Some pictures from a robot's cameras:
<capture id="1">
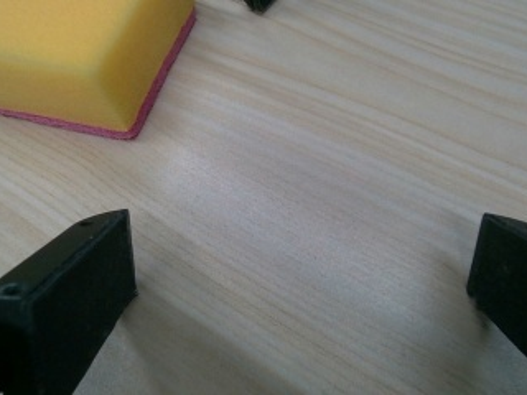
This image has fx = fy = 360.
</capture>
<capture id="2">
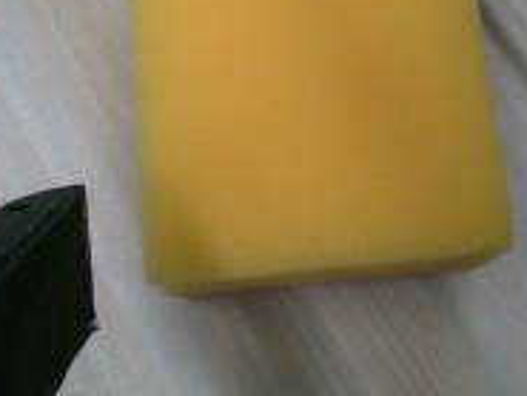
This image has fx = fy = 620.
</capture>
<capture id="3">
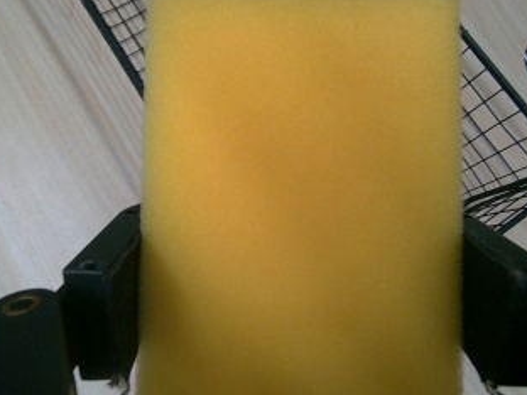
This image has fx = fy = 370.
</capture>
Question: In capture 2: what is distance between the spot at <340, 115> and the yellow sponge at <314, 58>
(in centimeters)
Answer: Somewhere around 1.2 cm.

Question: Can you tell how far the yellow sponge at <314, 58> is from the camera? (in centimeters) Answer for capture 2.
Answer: It's 11.9 cm away.

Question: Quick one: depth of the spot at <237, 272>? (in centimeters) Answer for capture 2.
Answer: It's roughly 11.5 cm from the lens.

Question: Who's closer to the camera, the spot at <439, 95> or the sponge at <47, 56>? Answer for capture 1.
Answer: Going with the sponge at <47, 56>.

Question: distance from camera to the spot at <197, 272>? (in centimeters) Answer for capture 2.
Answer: It's 11.6 cm away.

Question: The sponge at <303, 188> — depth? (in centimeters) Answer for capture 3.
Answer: The sponge at <303, 188> sits about 6.9 cm away.

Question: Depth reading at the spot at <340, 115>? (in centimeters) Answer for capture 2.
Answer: Looks like 11.7 cm.

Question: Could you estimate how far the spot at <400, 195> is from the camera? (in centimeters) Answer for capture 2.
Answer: Looks like 11.5 cm.

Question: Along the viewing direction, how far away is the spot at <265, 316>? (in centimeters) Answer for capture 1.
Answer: Close to 9.6 cm.

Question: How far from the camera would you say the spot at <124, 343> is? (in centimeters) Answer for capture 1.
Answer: The camera is 9.3 cm from the spot at <124, 343>.

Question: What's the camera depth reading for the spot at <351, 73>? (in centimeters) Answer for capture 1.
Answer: Its depth is about 13.6 cm.

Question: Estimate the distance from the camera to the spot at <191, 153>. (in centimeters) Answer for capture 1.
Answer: I'd estimate 11.9 cm.

